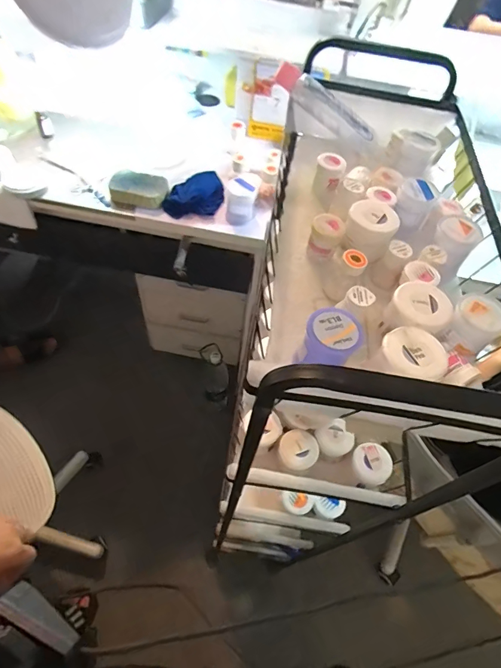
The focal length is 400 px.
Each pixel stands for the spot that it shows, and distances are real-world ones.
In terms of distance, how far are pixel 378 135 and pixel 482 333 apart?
1.184 ft

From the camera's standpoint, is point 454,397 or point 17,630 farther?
point 17,630

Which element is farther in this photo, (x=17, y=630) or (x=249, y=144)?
(x=249, y=144)

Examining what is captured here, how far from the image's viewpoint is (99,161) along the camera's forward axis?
139.8 cm

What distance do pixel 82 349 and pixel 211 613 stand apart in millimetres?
1116

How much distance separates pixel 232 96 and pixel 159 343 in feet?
2.796

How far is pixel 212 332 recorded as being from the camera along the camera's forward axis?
144.9cm

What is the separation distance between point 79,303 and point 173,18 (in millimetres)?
1114

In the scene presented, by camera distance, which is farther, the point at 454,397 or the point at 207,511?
the point at 207,511

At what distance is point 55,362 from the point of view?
5.506ft

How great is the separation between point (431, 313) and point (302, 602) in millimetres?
1209

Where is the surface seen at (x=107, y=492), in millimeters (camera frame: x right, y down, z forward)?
(-485, 540, 1360)

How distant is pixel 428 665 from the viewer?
1.145m

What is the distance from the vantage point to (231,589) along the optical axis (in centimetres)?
125.2

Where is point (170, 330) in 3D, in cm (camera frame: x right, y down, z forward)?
(-29.1, -1.4, 145.6)

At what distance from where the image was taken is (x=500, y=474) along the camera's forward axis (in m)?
0.317

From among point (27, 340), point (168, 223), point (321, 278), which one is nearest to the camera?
point (321, 278)

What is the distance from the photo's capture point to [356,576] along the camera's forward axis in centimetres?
121.7

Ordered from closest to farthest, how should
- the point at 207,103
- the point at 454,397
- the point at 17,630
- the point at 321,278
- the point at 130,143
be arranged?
the point at 454,397, the point at 17,630, the point at 321,278, the point at 207,103, the point at 130,143

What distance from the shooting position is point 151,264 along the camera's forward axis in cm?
105.8

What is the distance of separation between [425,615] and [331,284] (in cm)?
118.8

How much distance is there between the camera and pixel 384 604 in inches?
46.00

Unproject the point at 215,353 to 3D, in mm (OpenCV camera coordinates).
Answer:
(-110, 61, 1259)
